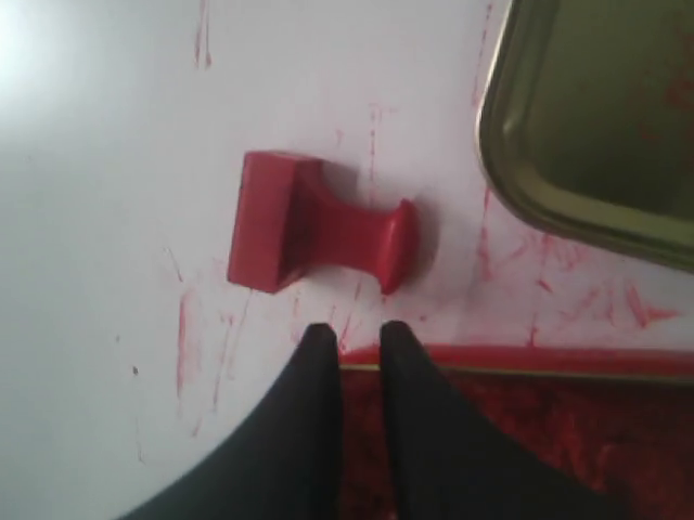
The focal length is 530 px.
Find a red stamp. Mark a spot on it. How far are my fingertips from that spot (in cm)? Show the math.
Where the fingertips would meet: at (353, 386), depth ≈ 12.0 cm
Red stamp: at (320, 237), depth ≈ 16.4 cm
Ahead = object depth − fingertip depth = 16.4 − 12.0 = 4.4 cm
Right of the fingertips ≈ -0.9 cm
Down from the fingertips ≈ -3.3 cm
Straight-line distance = √(ahead² + right² + down²) = √(4.4² + (-0.9)² + (-3.3)²) = 5.6 cm
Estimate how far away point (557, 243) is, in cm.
14.5
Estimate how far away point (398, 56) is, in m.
0.161
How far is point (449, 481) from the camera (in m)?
0.067
